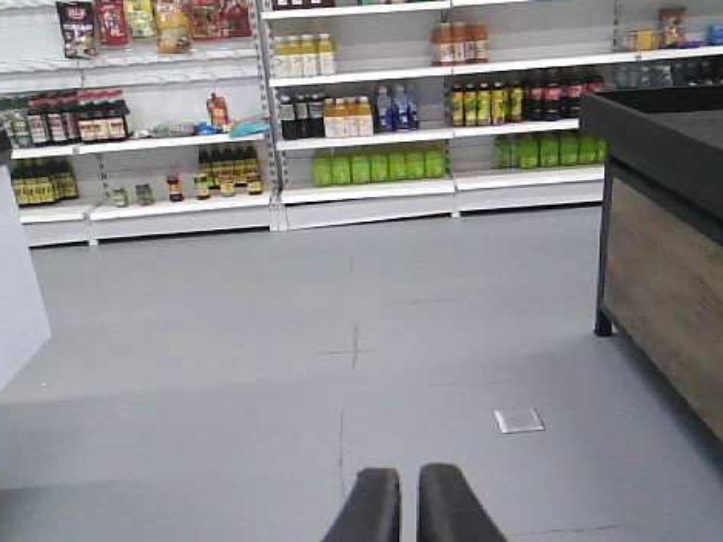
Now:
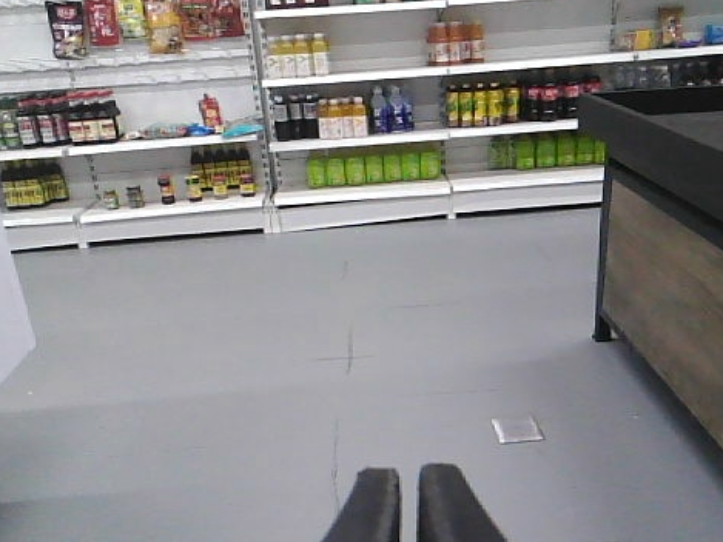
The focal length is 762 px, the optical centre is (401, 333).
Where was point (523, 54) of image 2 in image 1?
[527, 54]
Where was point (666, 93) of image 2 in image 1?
[668, 92]
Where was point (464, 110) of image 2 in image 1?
[468, 109]
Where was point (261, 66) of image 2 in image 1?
[268, 66]
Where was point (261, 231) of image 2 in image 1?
[267, 229]
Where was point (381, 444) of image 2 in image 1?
[386, 434]
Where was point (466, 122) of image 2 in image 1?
[470, 121]
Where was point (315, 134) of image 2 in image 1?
[321, 133]
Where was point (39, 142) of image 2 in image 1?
[49, 140]
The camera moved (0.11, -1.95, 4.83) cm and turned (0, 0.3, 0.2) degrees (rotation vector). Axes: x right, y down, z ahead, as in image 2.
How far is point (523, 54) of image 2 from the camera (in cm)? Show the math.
Same point in image 1: (527, 54)
Lens distortion: small
Corrected for the turn = (527, 54) rotated by (0, -0.3, -0.2) degrees = (522, 54)
Shift in x = 522 - 523 = -1 px, too small to triangulate
Estimated depth: about 395.6 cm
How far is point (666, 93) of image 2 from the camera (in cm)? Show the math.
Same point in image 1: (668, 92)
Lens distortion: small
Corrected for the turn = (668, 92) rotated by (0, -0.3, -0.2) degrees = (663, 92)
Shift in x = 663 - 666 = -3 px, too small to triangulate
Estimated depth: about 216.0 cm
